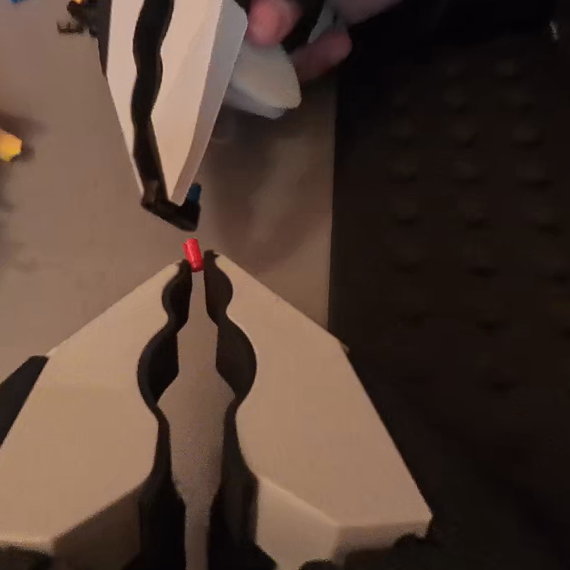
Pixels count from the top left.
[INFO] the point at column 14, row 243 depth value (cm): 21
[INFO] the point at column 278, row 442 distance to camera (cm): 8
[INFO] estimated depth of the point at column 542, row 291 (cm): 18
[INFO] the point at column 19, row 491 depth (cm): 6
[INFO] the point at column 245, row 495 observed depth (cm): 7
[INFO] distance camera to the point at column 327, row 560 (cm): 6
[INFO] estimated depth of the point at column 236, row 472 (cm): 8
